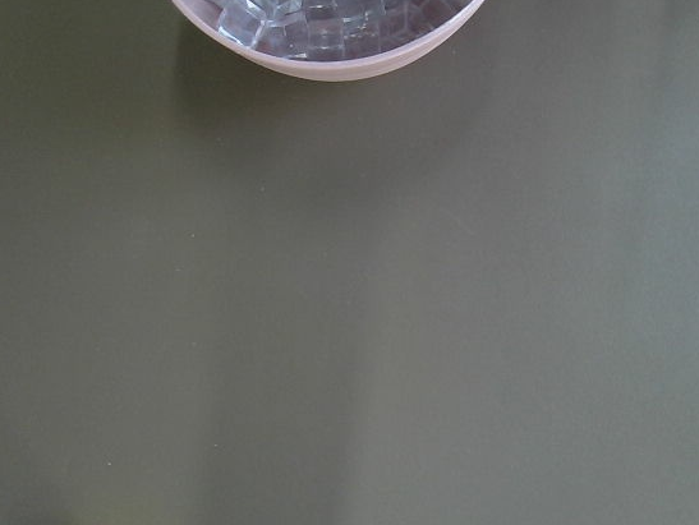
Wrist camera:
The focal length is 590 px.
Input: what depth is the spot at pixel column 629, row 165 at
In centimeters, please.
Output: 35.4 centimeters.
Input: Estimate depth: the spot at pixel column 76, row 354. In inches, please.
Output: 15.0 inches.
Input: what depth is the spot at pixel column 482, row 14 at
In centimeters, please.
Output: 36.6 centimeters.
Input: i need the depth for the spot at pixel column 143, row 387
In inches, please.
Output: 14.8 inches.
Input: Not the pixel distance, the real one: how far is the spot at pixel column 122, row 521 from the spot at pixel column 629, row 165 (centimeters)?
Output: 38.3 centimeters.
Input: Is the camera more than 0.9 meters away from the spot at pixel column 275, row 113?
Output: Nope.
